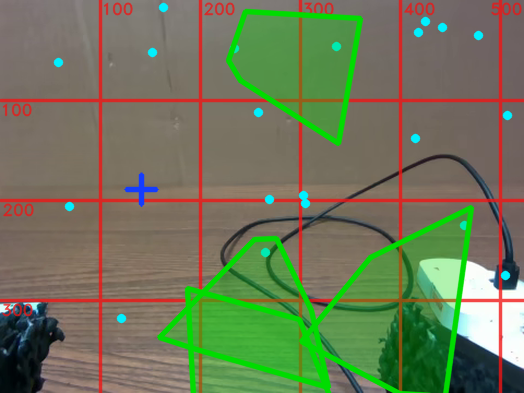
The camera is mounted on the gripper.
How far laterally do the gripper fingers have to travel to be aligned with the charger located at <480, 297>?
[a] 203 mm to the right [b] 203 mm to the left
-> [a] 203 mm to the right
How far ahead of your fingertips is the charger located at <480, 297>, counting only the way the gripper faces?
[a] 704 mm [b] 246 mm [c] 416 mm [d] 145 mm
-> [d] 145 mm
